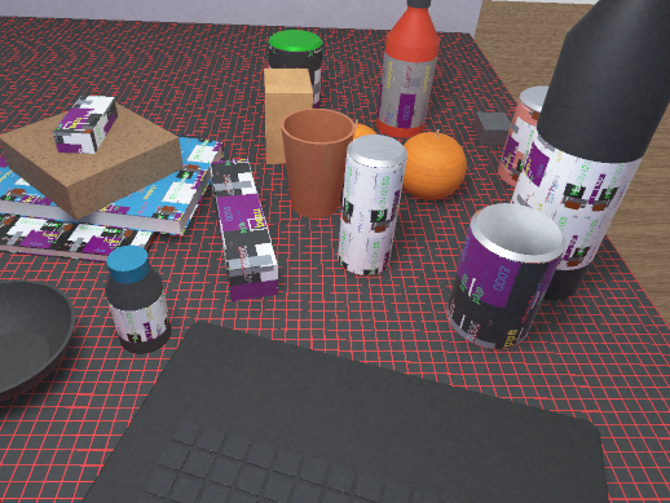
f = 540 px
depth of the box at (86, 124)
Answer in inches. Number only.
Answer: 21.3
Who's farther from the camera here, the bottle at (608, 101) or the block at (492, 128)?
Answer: block
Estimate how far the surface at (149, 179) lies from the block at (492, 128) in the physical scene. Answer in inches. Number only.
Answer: 18.0
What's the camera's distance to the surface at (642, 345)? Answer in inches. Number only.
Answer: 19.5
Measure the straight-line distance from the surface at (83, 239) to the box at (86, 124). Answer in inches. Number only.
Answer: 4.6
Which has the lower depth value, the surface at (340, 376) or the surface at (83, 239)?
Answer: surface at (340, 376)
